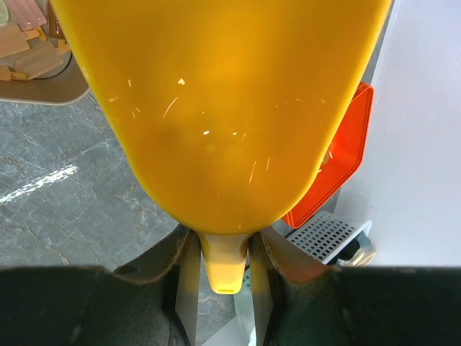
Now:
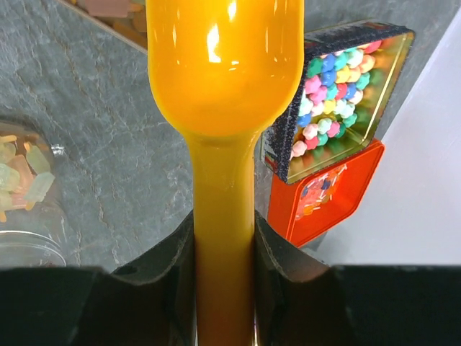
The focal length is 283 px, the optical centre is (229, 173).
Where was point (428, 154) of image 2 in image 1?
[431, 78]
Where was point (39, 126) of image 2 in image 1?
out of view
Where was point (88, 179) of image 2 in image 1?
[29, 235]
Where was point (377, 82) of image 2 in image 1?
hidden
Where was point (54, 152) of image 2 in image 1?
out of view
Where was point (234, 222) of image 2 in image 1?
moved
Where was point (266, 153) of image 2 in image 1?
hidden
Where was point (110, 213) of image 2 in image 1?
[75, 256]
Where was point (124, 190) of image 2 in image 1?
[79, 230]
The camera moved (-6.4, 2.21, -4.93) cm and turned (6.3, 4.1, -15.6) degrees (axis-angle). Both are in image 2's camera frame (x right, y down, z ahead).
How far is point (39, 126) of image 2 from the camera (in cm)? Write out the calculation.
Match in image 1: out of view, so can't triangulate
Estimated depth ≈ 22.0 cm
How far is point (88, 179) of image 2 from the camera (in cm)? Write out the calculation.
Match in image 1: (29, 235)
Lens distortion: small
With the camera's turn undone = (29, 235) rotated by (-6.3, -4.1, 15.6) degrees = (-22, 208)
Disparity in x = -22 - 88 = -110 px
Pixels from centre = -22 - 229 = -251 px
Depth = (focal length * move right - pixels from centre * move ahead) / disparity = (283 * (-6.4) - (-251) * (-4.93)) / (-110) = (-1811.2 - 1237.43) / (-110) = -3048.63 / (-110) = 27.7 cm
